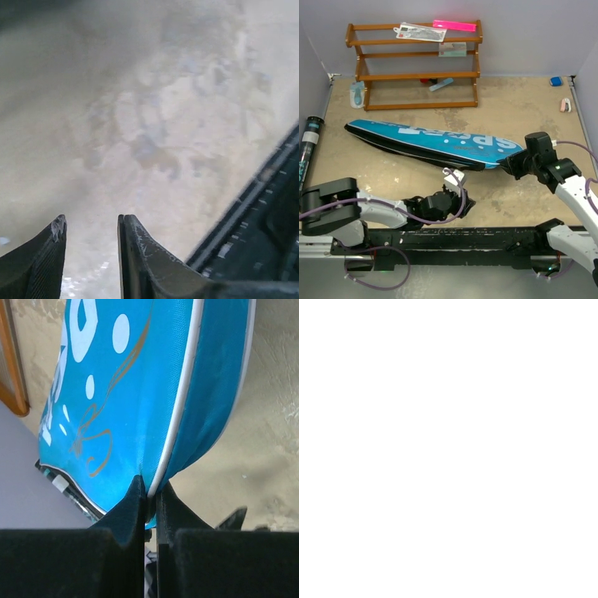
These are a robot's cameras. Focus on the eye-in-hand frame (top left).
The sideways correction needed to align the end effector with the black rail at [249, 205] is 12.9 centimetres to the right.
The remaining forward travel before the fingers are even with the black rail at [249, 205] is 7.8 centimetres.
